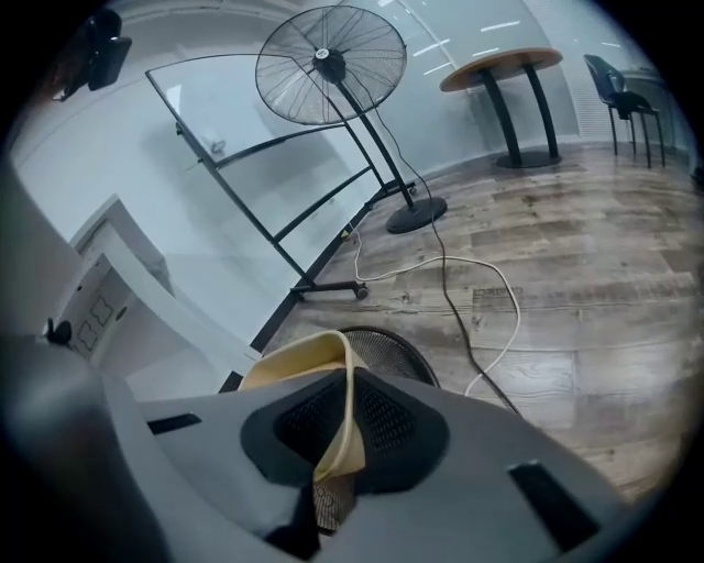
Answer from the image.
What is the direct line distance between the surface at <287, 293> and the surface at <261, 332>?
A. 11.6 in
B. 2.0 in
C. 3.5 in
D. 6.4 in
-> A
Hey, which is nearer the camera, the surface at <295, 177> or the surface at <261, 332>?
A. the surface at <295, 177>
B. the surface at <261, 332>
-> B
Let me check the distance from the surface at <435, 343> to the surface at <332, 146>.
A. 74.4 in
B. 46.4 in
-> A
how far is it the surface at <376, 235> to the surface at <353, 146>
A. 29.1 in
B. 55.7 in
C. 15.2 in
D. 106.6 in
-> B
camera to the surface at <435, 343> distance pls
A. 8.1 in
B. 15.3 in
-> B
